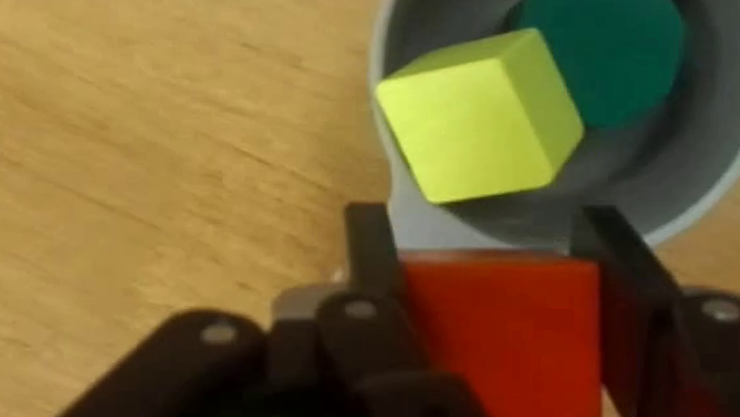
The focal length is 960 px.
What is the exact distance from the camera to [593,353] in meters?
0.15

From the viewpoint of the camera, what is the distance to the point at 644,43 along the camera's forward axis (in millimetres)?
222

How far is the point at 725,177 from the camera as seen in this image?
0.21 m

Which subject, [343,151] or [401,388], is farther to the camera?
[343,151]

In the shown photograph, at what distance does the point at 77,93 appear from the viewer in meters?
0.27

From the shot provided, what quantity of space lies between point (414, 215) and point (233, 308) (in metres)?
0.07

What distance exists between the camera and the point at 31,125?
269 millimetres

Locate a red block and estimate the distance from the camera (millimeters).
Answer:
(520,356), 154 millimeters

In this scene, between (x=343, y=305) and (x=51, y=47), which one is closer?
(x=343, y=305)

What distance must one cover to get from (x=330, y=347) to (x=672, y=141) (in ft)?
0.49

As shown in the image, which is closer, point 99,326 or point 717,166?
point 717,166

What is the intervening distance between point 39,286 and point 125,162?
45mm

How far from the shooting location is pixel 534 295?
154 mm

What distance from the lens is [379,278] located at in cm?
13.7

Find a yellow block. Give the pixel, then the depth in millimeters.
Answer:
[480, 119], 196 millimeters

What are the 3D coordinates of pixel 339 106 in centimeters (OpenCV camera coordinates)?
(-0.9, -2.9, 26.7)

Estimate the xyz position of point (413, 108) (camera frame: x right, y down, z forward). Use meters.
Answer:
(0.009, -0.021, 0.201)

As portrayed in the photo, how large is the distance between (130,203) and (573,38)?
0.430ft

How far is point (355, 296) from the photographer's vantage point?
0.13m
